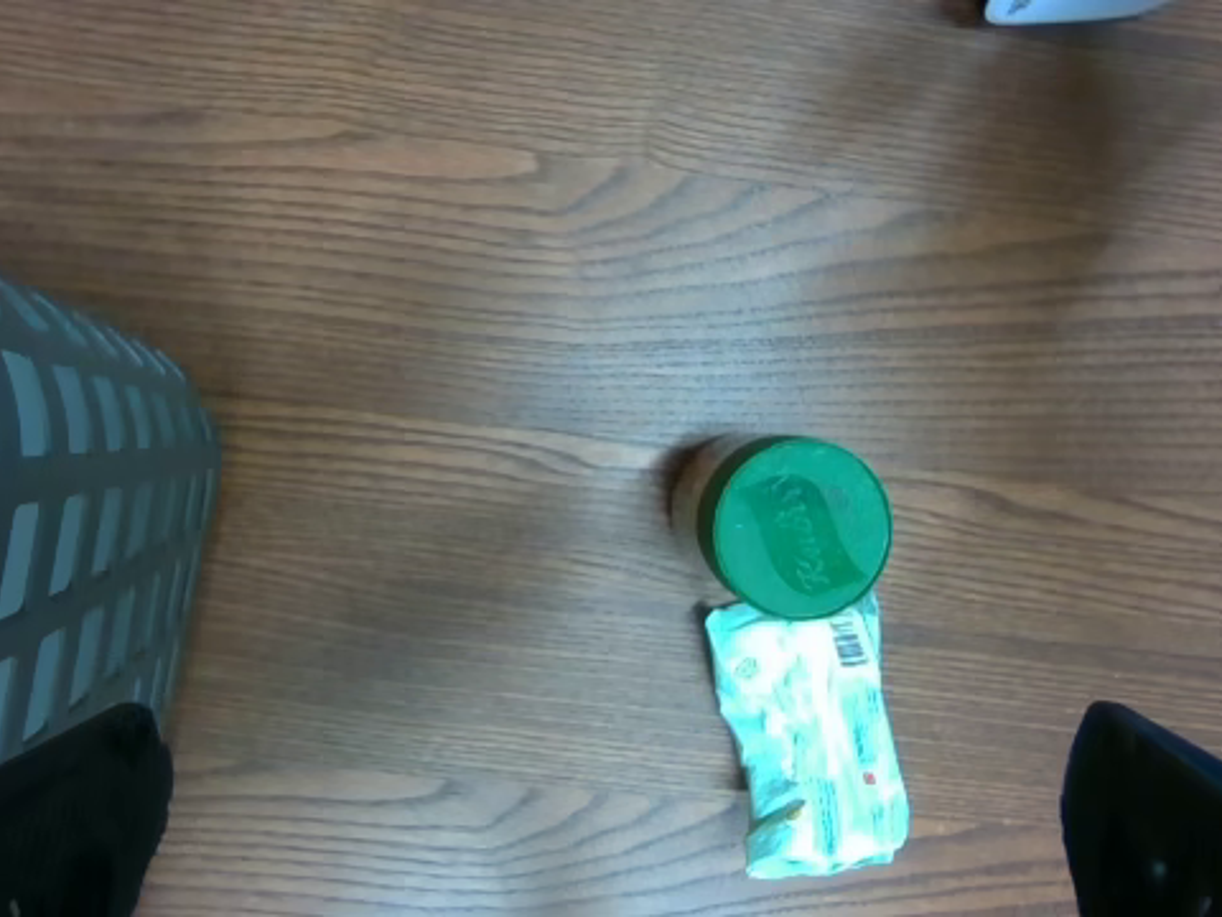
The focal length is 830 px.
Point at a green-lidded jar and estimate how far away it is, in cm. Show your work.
Location: (780, 508)
Edges: (782, 436), (782, 615)
Span in the image = 615 - 436 = 179 px
True span ≈ 6.3 cm
Distance from the camera = focal length × true span / span in the image = 830 × 6.3 / 179 = 29.2 cm
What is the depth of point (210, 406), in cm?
36.1
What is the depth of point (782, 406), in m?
0.38
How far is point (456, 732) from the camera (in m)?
0.37
